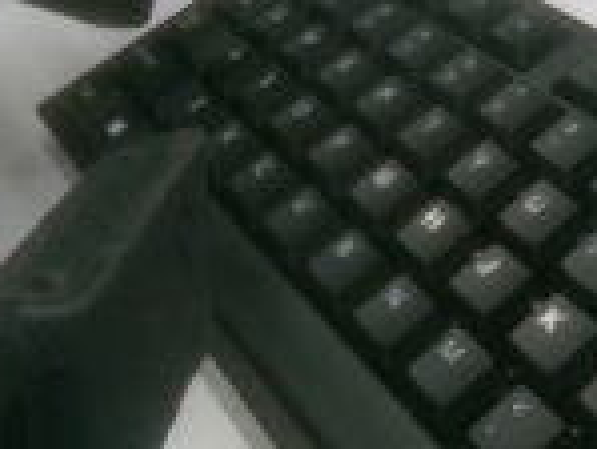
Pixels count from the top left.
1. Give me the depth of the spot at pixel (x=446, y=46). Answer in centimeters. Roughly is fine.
23
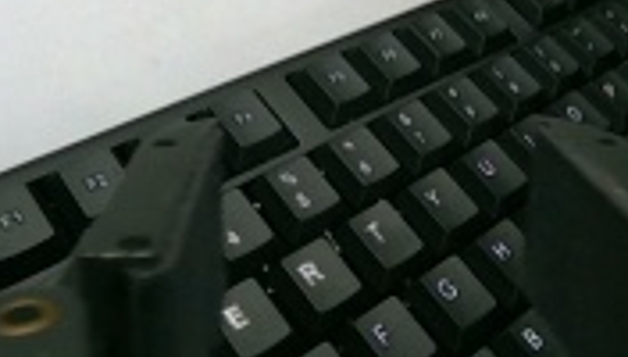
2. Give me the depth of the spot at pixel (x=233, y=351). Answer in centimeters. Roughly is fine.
15
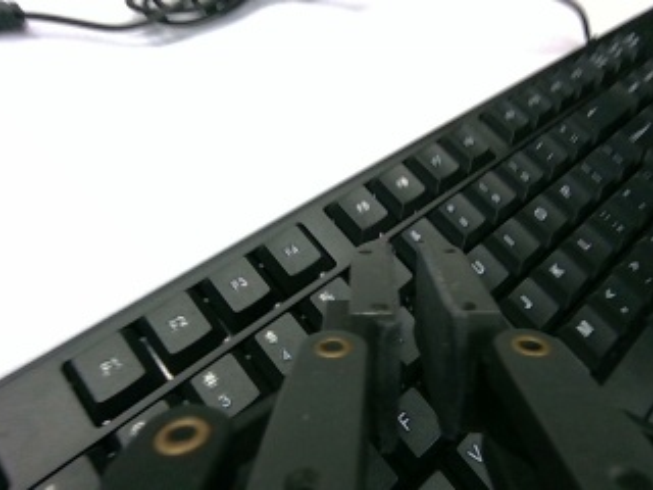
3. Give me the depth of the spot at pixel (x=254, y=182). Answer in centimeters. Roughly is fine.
17
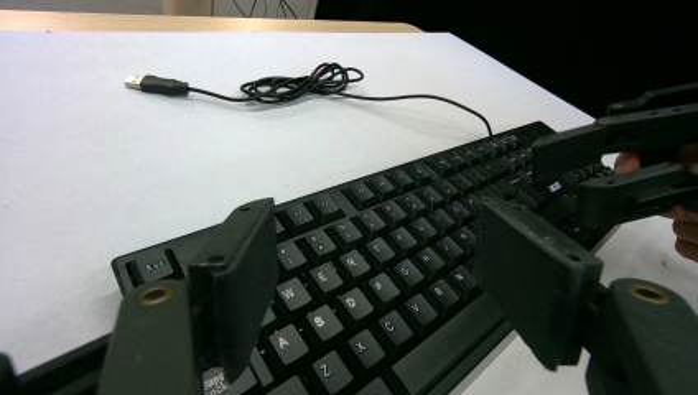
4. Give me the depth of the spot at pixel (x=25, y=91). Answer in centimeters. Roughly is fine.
24
